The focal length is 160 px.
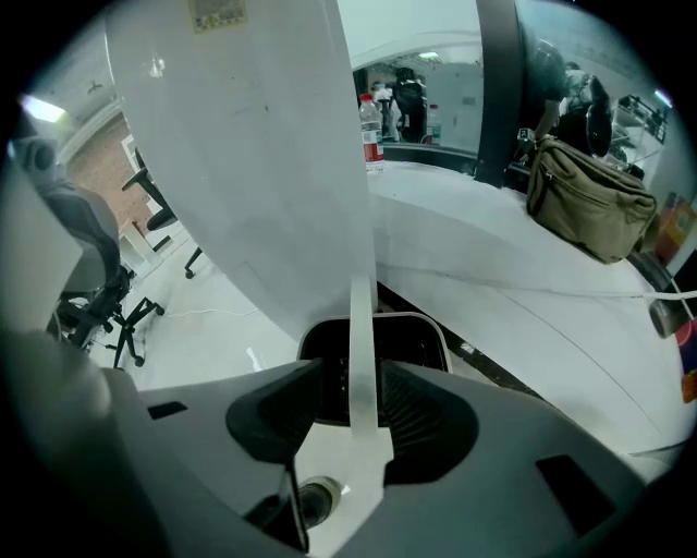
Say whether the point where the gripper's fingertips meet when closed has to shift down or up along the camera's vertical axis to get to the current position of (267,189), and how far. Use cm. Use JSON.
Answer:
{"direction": "up", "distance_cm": 16.8}

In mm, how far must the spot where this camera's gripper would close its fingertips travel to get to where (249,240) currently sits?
193

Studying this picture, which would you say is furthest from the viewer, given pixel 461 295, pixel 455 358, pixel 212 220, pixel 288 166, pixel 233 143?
pixel 455 358

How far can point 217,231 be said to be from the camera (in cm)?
16.8

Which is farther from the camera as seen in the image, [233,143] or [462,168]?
[462,168]

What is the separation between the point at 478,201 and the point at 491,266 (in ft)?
0.479

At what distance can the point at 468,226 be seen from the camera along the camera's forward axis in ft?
0.744

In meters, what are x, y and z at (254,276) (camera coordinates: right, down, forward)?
(-0.148, -0.006, 0.232)

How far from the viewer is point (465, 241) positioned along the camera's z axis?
245 mm

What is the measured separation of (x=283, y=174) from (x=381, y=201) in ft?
0.725

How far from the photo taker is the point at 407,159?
478mm

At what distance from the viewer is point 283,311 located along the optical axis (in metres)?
0.306

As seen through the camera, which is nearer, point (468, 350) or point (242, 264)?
point (242, 264)

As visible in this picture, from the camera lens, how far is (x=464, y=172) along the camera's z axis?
37.1 centimetres

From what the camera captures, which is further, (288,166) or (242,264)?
(242,264)

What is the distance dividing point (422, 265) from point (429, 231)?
0.090 metres

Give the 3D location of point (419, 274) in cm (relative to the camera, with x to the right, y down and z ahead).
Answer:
(16.8, -1.4, 38.2)

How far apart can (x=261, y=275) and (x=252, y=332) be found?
486 mm

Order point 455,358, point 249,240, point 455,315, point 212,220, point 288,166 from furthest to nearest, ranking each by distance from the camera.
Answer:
point 455,358 → point 455,315 → point 249,240 → point 288,166 → point 212,220

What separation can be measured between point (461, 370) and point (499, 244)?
37.3 cm

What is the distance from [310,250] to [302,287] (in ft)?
0.248

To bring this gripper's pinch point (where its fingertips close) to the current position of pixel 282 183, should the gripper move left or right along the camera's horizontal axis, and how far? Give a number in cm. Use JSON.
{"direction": "left", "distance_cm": 8.2}

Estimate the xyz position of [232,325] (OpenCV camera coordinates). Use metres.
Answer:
(-0.525, 0.202, 0.627)

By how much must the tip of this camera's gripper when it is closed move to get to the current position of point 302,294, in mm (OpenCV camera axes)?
(-88, -24, 207)

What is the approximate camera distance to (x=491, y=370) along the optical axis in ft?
1.101

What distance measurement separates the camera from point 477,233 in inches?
8.71

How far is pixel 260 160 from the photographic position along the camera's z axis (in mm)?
155
